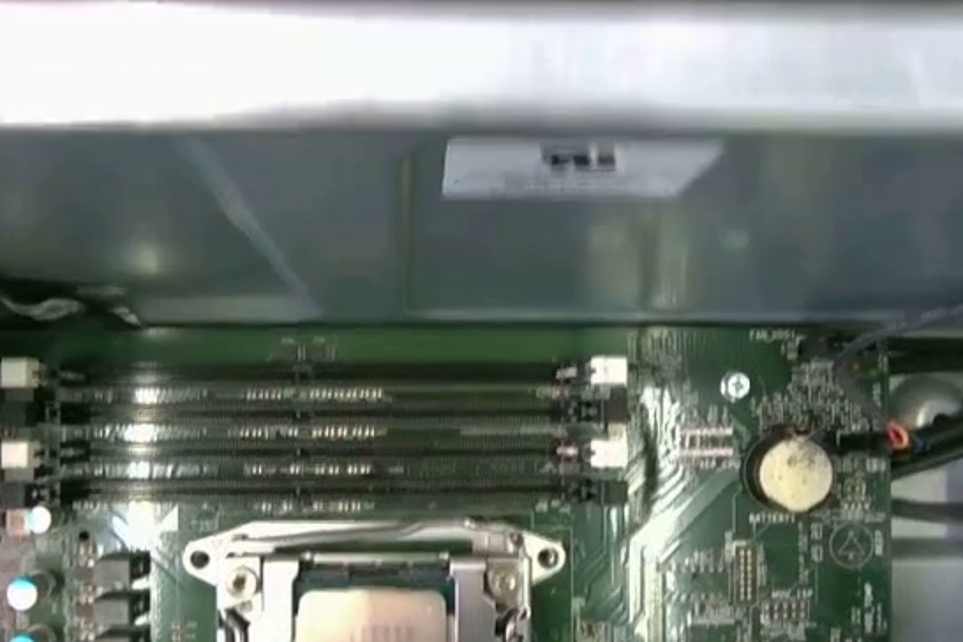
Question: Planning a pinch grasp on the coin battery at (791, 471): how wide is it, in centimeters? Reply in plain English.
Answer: To fit around the coin battery at (791, 471), the fingers should spread 2.4 cm.

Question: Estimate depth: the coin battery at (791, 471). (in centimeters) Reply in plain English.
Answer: The distance between the lens and the coin battery at (791, 471) is 18.6 cm.

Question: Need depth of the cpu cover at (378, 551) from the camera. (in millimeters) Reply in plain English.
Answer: The camera sees the cpu cover at (378, 551) at a depth of 186 mm.

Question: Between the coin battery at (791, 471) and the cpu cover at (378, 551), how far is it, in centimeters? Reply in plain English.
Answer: Straight-line distance, the cpu cover at (378, 551) to the coin battery at (791, 471): 11.2 cm.

